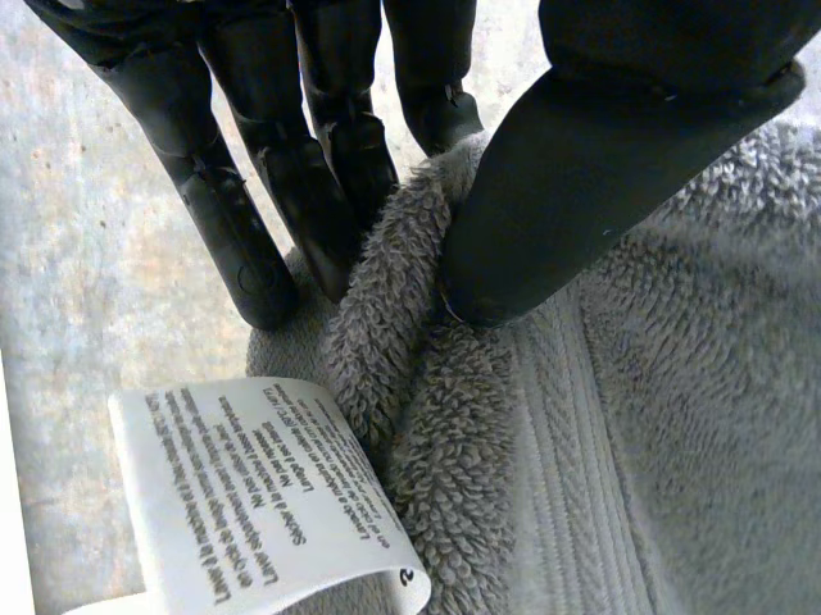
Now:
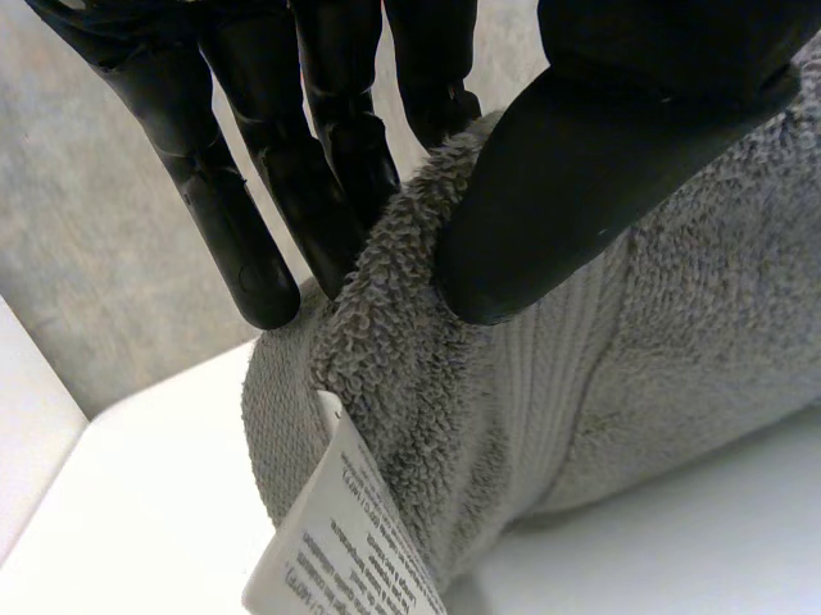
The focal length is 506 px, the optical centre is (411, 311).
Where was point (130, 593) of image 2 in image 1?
out of view
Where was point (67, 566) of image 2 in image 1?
out of view
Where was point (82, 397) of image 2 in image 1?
[42, 594]
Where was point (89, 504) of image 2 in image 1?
out of view
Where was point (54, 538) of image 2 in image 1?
out of view
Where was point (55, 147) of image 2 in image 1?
[131, 340]
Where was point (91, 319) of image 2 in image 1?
[91, 510]
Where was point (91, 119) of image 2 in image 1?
[173, 323]
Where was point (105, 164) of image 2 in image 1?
[169, 364]
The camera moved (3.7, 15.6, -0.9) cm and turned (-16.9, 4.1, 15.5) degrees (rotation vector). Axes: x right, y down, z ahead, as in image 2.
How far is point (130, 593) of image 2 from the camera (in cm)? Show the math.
Match in image 1: out of view, so can't triangulate
Depth ≈ 35.9 cm
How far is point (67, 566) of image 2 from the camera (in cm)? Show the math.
Match in image 1: out of view, so can't triangulate
Depth ≈ 39.9 cm
